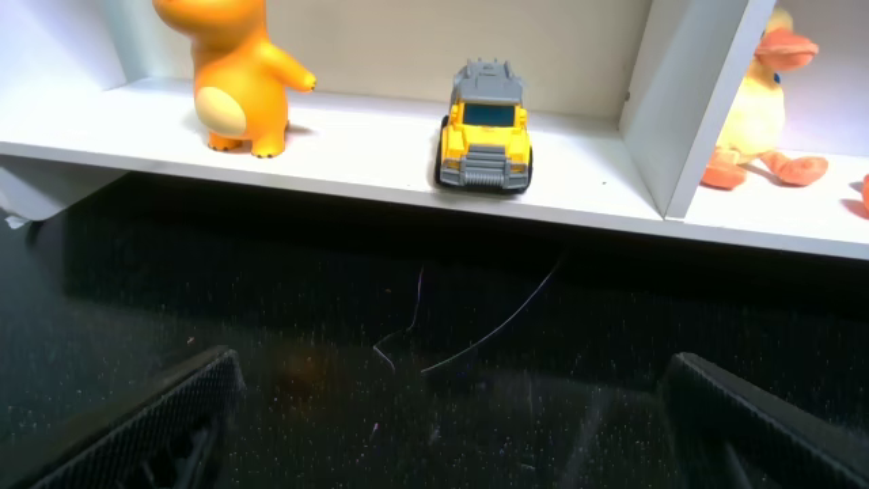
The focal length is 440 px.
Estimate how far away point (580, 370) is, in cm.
29.7
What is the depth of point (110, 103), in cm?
42.3
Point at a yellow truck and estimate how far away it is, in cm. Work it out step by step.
Position in the image: (484, 158)
Endpoints: (443, 120), (526, 128)
Size in pixels = √((526 - 443)² + (128 - 120)²) = 83 px
Actual size ≈ 5.3 cm
Depth = focal length · actual size / size in pixels = 440 · 5.3 / 83 = 28.1 cm
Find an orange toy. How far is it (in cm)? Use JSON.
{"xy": [246, 69], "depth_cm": 30.0}
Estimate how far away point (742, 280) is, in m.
0.384
